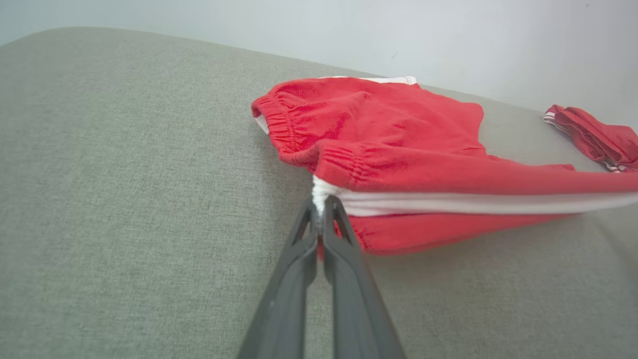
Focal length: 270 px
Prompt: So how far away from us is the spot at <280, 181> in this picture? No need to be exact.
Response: about 0.21 metres

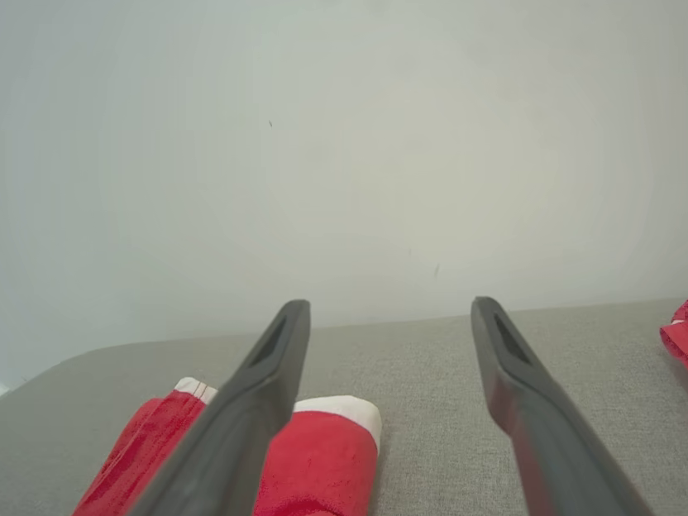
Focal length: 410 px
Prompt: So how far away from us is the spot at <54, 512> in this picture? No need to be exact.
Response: about 0.31 metres

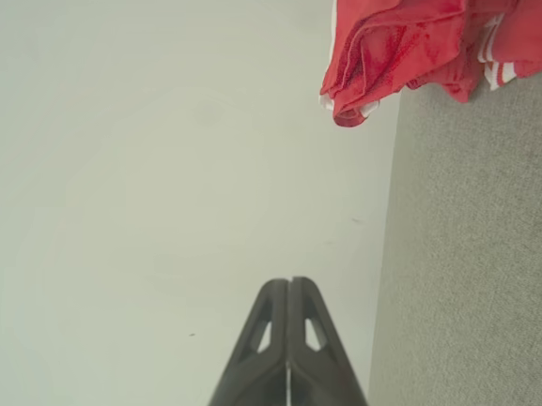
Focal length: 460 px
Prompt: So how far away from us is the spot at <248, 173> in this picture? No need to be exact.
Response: about 0.62 metres

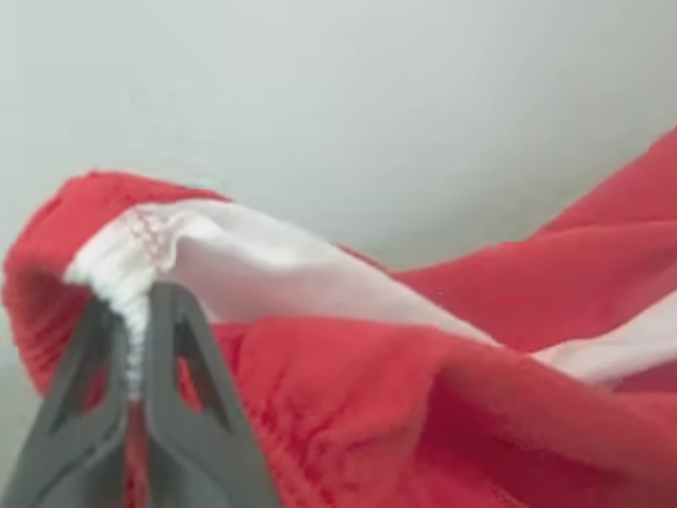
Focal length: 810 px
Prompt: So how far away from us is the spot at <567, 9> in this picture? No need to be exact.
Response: about 0.70 metres

